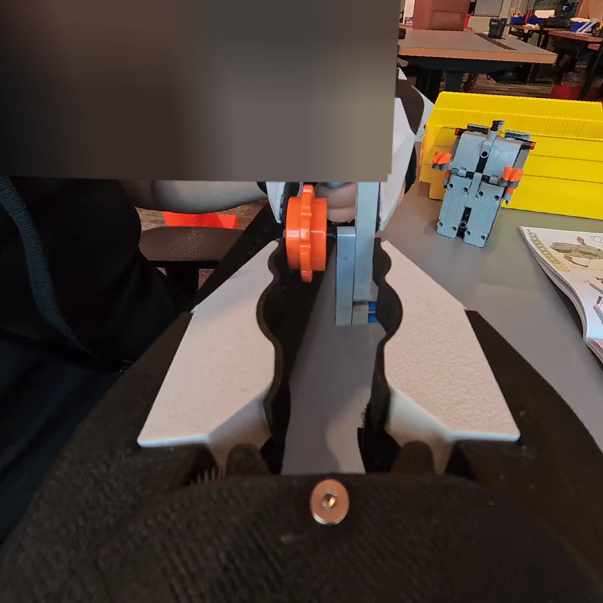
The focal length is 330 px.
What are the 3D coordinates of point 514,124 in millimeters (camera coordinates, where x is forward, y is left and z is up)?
(496, -355, 295)

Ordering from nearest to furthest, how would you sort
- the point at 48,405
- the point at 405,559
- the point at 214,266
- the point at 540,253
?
the point at 405,559 → the point at 48,405 → the point at 540,253 → the point at 214,266

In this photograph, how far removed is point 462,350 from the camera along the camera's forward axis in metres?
0.078

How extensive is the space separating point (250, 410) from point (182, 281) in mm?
536

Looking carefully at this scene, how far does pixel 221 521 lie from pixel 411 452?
32 mm

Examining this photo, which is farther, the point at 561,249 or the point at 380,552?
the point at 561,249

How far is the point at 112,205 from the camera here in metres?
0.270

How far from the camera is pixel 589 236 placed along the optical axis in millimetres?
358

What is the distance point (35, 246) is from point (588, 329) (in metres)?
0.384

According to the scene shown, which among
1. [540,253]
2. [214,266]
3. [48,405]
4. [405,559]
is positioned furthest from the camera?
[214,266]

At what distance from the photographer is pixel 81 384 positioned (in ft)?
0.760

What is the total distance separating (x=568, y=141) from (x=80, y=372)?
1.653ft

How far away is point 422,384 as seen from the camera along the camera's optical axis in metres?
0.072

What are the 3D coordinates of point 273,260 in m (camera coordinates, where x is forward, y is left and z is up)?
(0.119, 0.009, 0.015)

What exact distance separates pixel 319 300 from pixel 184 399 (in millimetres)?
234

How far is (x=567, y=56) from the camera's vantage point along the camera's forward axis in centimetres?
346.3

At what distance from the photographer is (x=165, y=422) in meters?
0.071

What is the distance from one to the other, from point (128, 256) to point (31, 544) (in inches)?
10.23

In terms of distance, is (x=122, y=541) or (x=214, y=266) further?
(x=214, y=266)

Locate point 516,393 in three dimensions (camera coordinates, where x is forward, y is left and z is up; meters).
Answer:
(0.068, -0.046, -0.019)

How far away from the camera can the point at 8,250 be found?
0.198 m

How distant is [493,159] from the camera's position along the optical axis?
11.68 inches
